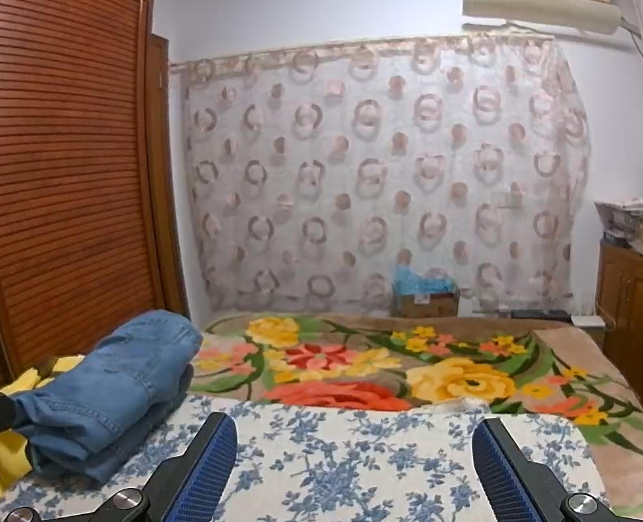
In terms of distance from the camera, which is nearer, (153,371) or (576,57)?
(153,371)

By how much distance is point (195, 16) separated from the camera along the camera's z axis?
216.3 cm

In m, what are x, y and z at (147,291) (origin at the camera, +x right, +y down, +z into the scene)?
(-0.632, 0.095, 1.367)

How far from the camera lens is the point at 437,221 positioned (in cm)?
208.0

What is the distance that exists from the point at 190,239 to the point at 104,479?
2166 mm

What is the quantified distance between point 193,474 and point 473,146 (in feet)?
7.037

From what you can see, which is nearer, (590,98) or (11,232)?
(11,232)

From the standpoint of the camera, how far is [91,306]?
1077 mm

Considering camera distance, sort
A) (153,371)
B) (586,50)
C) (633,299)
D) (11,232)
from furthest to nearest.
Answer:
(586,50), (633,299), (11,232), (153,371)

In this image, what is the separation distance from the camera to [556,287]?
1937 millimetres

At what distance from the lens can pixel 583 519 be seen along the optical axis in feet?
0.189

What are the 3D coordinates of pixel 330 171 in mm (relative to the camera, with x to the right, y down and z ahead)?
(45, -485, 2155)

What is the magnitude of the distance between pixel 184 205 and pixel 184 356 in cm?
201.5

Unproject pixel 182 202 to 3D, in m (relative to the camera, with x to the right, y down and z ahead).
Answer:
(-0.855, -0.375, 2.377)

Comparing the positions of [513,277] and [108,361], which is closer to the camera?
[108,361]

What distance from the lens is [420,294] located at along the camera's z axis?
196.5cm

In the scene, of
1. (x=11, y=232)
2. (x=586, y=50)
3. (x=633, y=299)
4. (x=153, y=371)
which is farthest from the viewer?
(x=586, y=50)

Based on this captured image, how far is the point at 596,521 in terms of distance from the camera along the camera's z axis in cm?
5.6

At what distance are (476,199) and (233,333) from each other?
139.6cm

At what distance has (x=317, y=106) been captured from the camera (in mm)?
2099

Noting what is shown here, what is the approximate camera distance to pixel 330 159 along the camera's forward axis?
2.143 m

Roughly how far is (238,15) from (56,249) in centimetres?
187.4

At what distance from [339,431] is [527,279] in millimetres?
1875
